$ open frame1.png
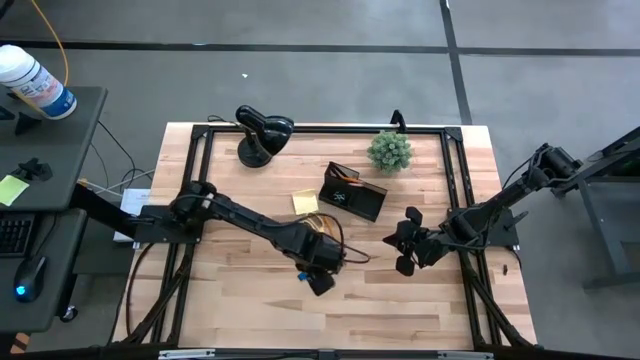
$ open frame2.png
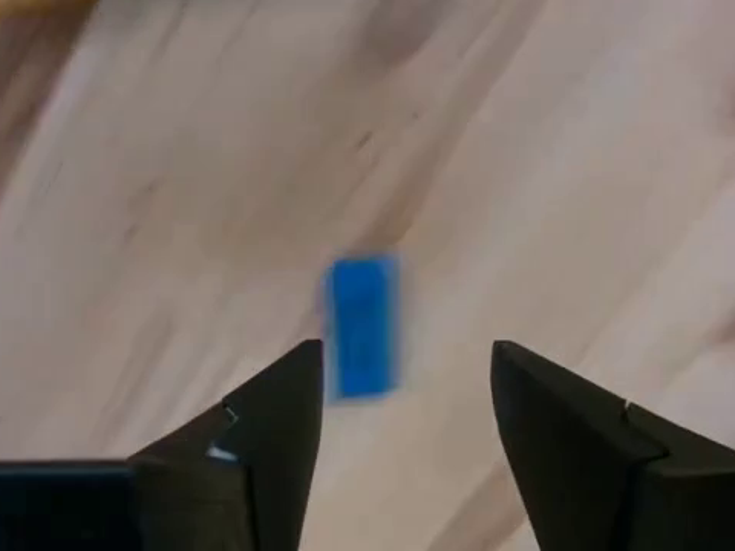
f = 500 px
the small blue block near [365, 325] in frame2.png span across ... 2 centimeters.
